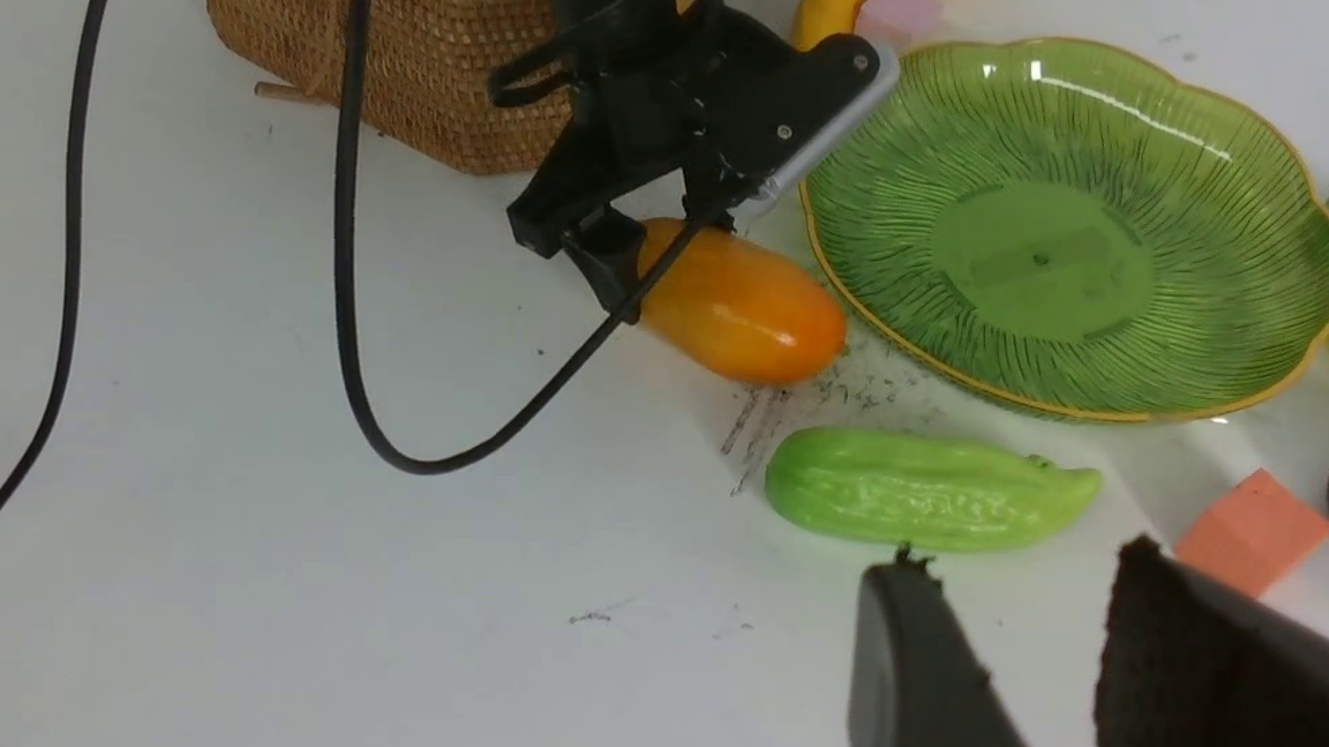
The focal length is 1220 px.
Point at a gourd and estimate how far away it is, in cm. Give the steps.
Pixel: (922, 487)
Edges: (765, 470), (1080, 515)
Span in pixels = sqrt((1080 - 765)^2 + (515 - 470)^2) = 318 px
Physical span: about 12.4 cm
Distance from the camera = focal length * physical span / span in pixels = 1220 * 12.4 / 318 = 47.6 cm
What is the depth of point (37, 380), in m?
0.584
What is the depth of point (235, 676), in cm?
49.0
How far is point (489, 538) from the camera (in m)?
0.525
